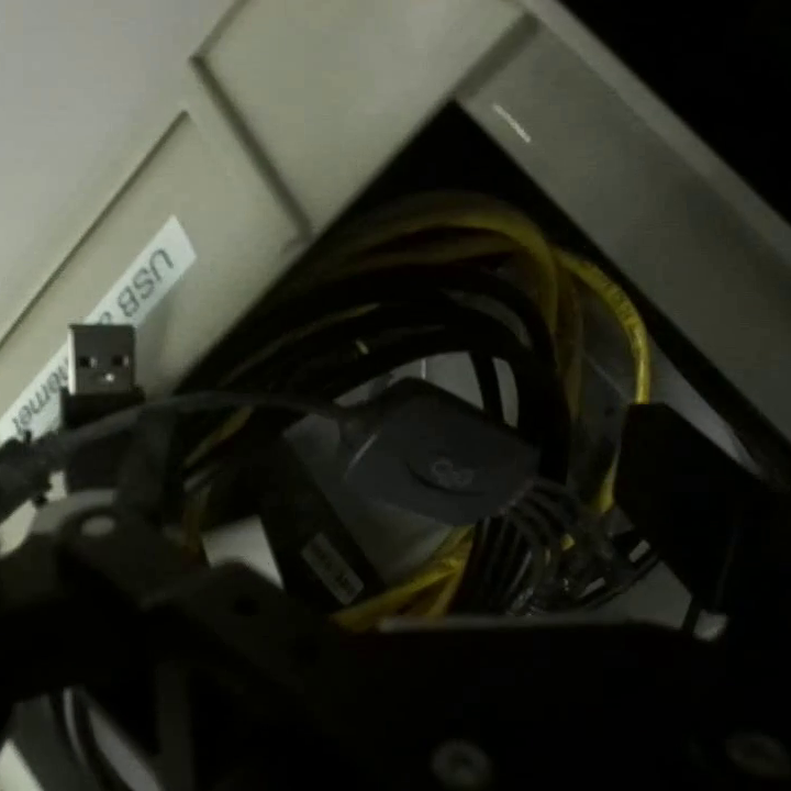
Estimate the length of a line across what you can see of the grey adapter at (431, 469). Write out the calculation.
True size ≈ 3.1 cm
Endpoints: (416, 514), (457, 396)
Size in pixels = sqrt((457 - 416)^2 + (514 - 396)^2) = 125 px
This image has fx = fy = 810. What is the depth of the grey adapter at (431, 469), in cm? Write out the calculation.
Distance from the camera = focal length * true size / size in pixels = 810 * 3.1 / 125 = 20.1 cm
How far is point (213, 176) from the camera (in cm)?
17.9
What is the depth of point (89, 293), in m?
0.199
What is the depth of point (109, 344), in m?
0.179
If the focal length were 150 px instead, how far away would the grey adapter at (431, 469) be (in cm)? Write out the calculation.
Distance from the camera = focal length * true size / size in pixels = 150 * 3.1 / 125 = 3.7 cm
